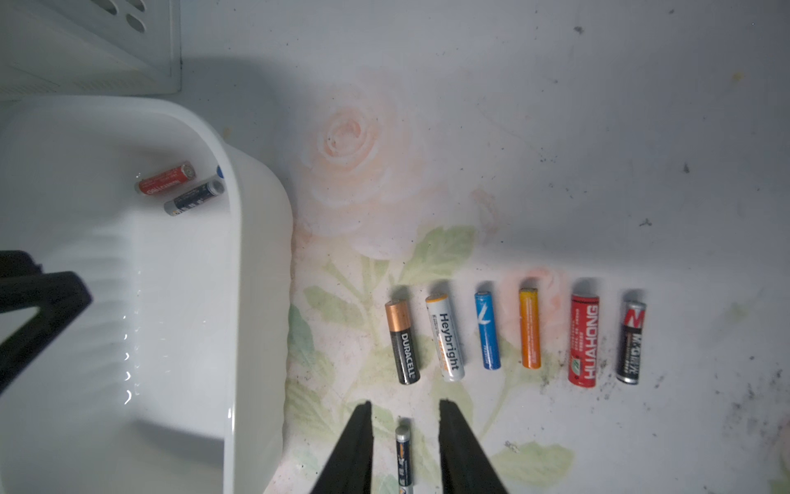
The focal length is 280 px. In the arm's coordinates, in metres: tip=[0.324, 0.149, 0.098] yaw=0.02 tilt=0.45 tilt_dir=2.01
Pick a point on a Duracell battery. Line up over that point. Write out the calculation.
Duracell battery: pixel (399, 320)
Going straight down, the gripper lands at: (424, 330)
Offset right in the picture ~ -0.014 m
Offset up in the picture ~ 0.009 m
Picture right, in the arm's axes = (cos(yaw), sin(yaw)) = (cos(0.02), sin(0.02)) = (1.000, 0.020)
Picture up, in the arm's axes = (-sin(yaw), cos(yaw)) = (-0.020, 1.000)
Move = offset right * picture right + offset up * picture up = -0.014 * (1.000, 0.020) + 0.009 * (-0.020, 1.000) = (-0.014, 0.009) m
Goal = tip + move = (0.324, 0.149) + (-0.014, 0.009) = (0.310, 0.158) m
Distance to move = sqrt((-0.014)**2 + 0.009**2) = 0.017 m
Lined up before moving (within 0.02 m)? 0.017 < 0.02, so yes
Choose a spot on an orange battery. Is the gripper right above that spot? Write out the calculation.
Orange battery: pixel (528, 294)
Going straight down, the gripper lands at: (424, 330)
Offset right in the picture ~ 0.060 m
Offset up in the picture ~ 0.027 m
Picture right, in the arm's axes = (cos(yaw), sin(yaw)) = (cos(0.02), sin(0.02)) = (1.000, 0.020)
Picture up, in the arm's axes = (-sin(yaw), cos(yaw)) = (-0.020, 1.000)
Move = offset right * picture right + offset up * picture up = 0.060 * (1.000, 0.020) + 0.027 * (-0.020, 1.000) = (0.059, 0.028) m
Goal = tip + move = (0.324, 0.149) + (0.059, 0.028) = (0.383, 0.177) m
Distance to move = sqrt(0.059**2 + 0.028**2) = 0.065 m
Lined up (within 0.02 m)? 0.065 >= 0.02, so no
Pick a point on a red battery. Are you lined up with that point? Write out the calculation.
Red battery: pixel (582, 366)
Going straight down, the gripper lands at: (424, 330)
Offset right in the picture ~ 0.089 m
Offset up in the picture ~ -0.009 m
Picture right, in the arm's axes = (cos(yaw), sin(yaw)) = (cos(0.02), sin(0.02)) = (1.000, 0.020)
Picture up, in the arm's axes = (-sin(yaw), cos(yaw)) = (-0.020, 1.000)
Move = offset right * picture right + offset up * picture up = 0.089 * (1.000, 0.020) + (-0.009) * (-0.020, 1.000) = (0.089, -0.007) m
Goal = tip + move = (0.324, 0.149) + (0.089, -0.007) = (0.413, 0.142) m
Distance to move = sqrt(0.089**2 + (-0.007)**2) = 0.089 m
Lined up (within 0.02 m)? 0.089 >= 0.02, so no
